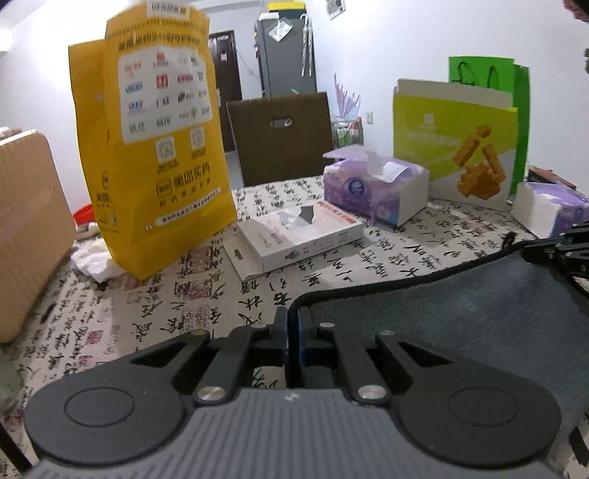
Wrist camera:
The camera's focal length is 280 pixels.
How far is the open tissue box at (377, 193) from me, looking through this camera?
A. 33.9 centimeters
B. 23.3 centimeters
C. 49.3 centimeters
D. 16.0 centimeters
A. 33.9 centimeters
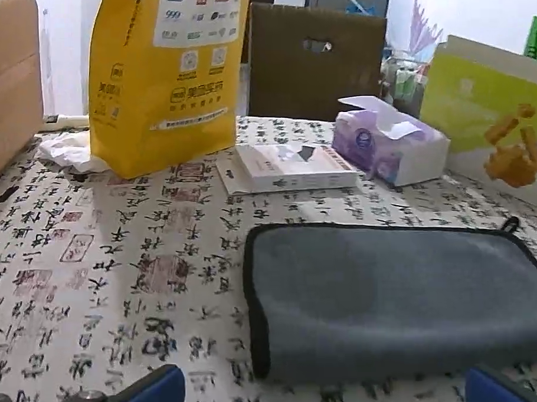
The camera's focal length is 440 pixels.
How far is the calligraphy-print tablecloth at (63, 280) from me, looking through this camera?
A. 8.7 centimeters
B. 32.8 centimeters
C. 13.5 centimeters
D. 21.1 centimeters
B. 32.8 centimeters
